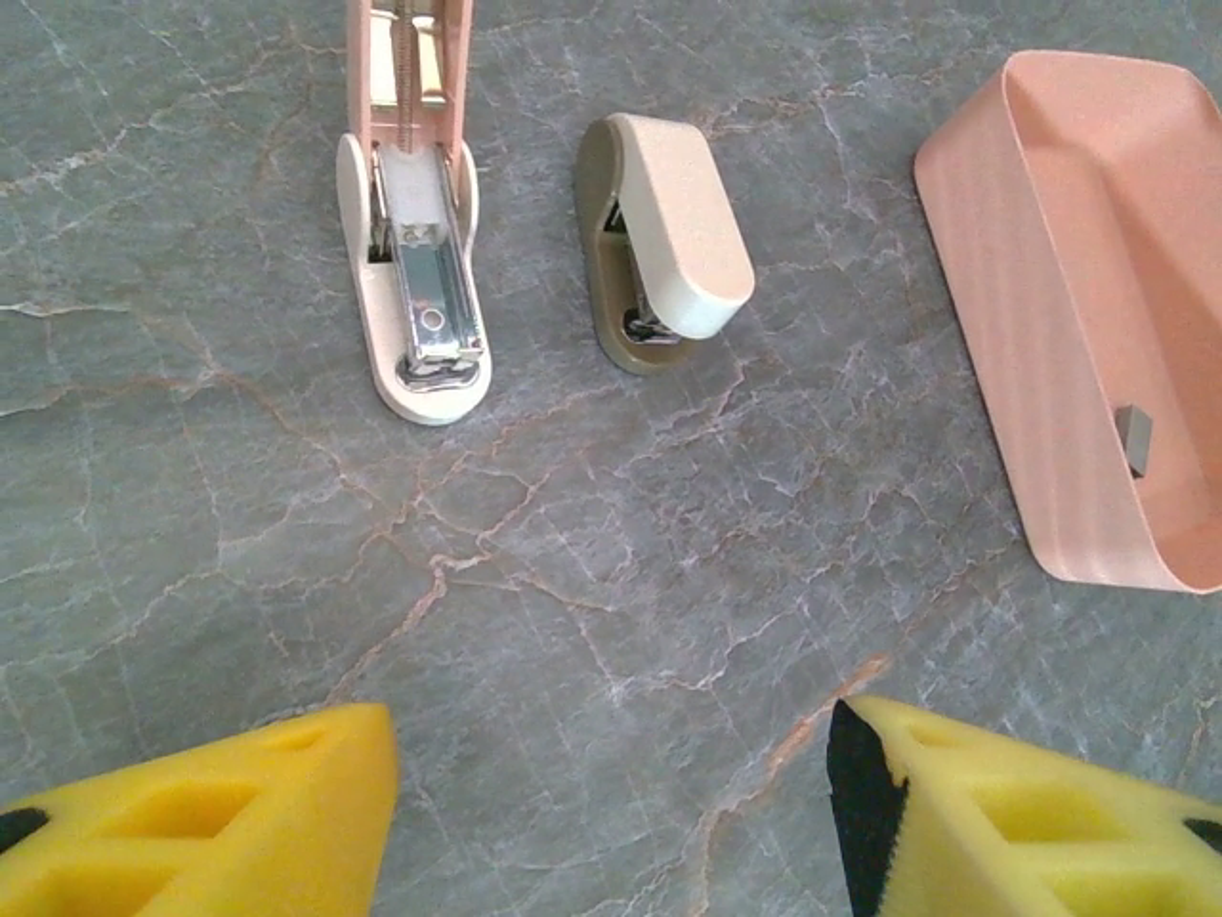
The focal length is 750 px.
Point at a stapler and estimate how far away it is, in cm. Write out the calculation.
Pixel: (669, 262)
Edge pixels: (645, 116), (683, 360)
Apparent size = √((683 - 645)² + (360 - 116)²) = 247 px
True size ≈ 6.3 cm
Depth = focal length × true size / apparent size = 750 × 6.3 / 247 = 19.1 cm
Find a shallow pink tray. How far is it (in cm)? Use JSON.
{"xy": [1072, 186], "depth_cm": 30.9}
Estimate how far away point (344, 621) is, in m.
0.164
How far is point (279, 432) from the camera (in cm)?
16.7
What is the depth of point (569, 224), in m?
0.209
